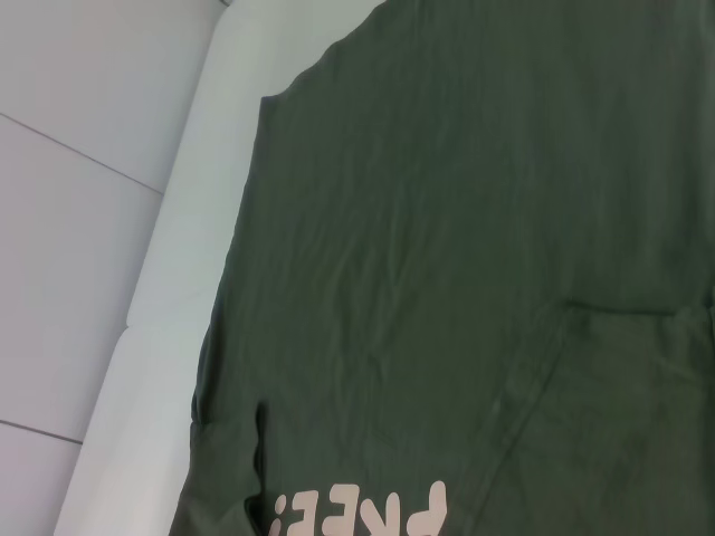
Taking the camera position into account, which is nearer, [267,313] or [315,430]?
[315,430]

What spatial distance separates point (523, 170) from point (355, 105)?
261 millimetres

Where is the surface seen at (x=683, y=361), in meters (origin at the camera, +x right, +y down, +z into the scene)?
(0.136, 0.039, 0.291)

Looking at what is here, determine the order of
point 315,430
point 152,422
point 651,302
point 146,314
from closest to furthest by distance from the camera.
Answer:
point 651,302, point 315,430, point 152,422, point 146,314

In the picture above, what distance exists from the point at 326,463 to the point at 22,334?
604 mm

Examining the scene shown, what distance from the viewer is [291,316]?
0.576 metres

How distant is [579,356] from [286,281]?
327 millimetres

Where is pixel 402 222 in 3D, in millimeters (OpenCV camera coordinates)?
(29, -35, 502)

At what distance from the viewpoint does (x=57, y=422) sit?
0.894 m

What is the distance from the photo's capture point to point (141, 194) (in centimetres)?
104.7

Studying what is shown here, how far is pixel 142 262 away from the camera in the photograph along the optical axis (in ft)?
3.356

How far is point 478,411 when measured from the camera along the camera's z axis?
0.372m

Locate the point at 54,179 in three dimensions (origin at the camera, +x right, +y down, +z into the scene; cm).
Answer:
(-43.8, -12.9, 96.5)

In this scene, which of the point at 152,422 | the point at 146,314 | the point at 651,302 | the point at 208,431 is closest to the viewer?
the point at 651,302

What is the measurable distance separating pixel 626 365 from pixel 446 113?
0.266m

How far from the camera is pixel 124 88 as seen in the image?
3.497 ft

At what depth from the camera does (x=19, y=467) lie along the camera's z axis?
85.5 centimetres

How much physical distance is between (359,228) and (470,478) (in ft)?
0.808

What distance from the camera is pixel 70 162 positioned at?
98.7 cm

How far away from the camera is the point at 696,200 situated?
319mm

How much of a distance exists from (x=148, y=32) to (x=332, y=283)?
2.511ft

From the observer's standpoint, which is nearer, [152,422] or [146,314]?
[152,422]

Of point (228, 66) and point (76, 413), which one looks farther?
point (228, 66)
